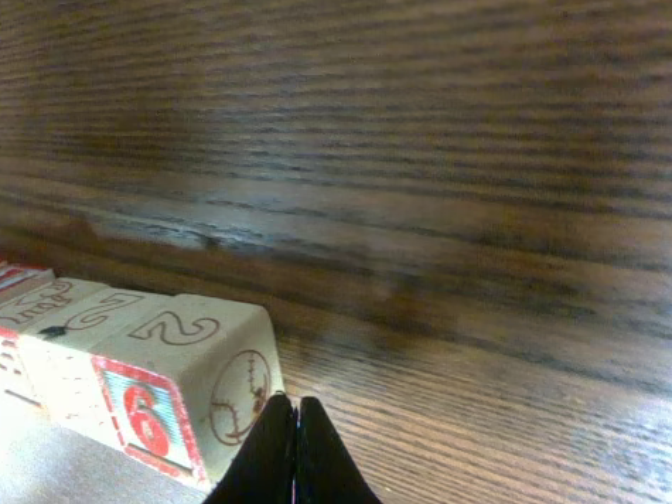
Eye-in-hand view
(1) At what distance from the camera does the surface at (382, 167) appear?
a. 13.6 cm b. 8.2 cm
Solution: b
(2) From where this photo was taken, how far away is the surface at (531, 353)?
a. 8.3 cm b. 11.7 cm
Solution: a
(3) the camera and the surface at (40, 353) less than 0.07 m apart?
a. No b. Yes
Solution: a
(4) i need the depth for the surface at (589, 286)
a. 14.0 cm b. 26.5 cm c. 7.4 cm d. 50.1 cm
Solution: c
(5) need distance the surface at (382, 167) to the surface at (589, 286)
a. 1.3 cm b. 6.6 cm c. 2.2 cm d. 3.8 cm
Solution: d
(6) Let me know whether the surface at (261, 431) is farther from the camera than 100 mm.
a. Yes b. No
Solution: b
